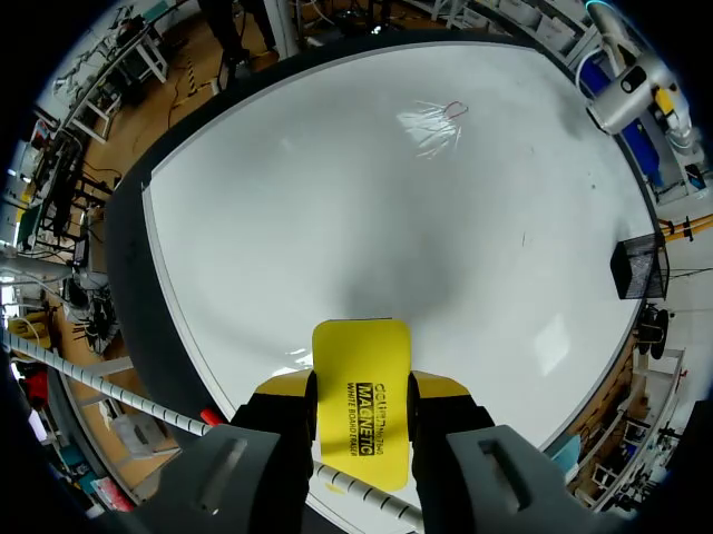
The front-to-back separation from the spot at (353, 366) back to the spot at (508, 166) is 4.0 in.
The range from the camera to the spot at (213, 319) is 7.2 in.
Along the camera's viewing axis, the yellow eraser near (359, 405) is 3.8 in out.
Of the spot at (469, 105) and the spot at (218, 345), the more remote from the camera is the spot at (469, 105).
